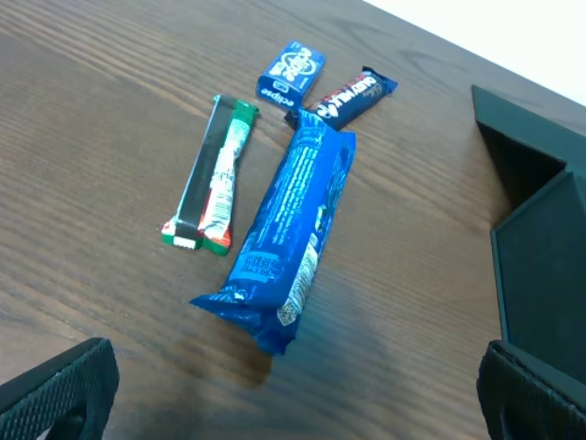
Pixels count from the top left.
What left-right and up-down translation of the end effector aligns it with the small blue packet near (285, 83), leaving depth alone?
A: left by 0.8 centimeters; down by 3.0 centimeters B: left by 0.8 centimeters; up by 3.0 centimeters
B
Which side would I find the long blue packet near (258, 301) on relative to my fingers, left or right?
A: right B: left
B
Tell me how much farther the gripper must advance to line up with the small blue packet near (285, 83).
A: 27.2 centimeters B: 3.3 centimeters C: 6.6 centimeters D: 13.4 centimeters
A
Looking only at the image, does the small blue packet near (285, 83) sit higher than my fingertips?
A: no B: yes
B
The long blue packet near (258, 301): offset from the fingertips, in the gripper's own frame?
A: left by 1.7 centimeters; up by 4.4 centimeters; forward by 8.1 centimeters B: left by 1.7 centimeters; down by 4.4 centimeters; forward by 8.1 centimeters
B
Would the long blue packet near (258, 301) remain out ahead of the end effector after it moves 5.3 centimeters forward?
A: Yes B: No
A
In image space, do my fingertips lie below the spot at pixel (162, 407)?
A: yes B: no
B
